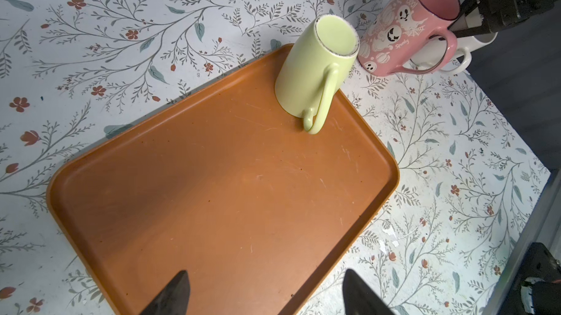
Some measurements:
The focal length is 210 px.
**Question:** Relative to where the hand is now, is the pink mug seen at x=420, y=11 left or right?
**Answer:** Right

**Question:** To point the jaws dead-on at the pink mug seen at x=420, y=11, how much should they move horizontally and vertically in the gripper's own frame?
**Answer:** Right: 0.203 meters and up: 0.132 meters

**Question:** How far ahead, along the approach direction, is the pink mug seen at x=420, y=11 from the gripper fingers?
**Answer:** 0.263 meters

